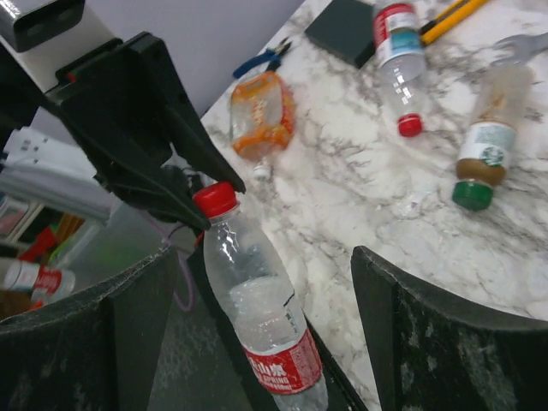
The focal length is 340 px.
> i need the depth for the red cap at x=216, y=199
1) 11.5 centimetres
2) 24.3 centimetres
2
